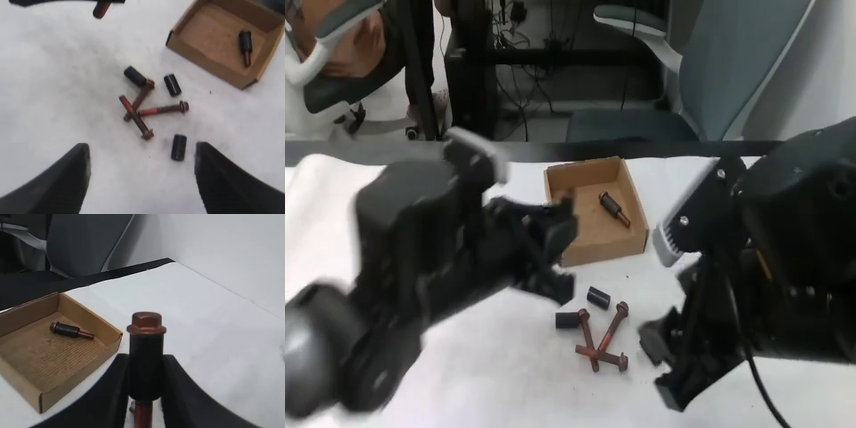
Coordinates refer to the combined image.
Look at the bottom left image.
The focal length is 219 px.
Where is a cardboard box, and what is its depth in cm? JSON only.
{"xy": [26, 389], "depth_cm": 25.9}
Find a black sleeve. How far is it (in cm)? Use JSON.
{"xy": [146, 348], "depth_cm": 10.7}
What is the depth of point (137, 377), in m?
0.108
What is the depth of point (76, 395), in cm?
29.5
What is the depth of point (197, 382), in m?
0.353
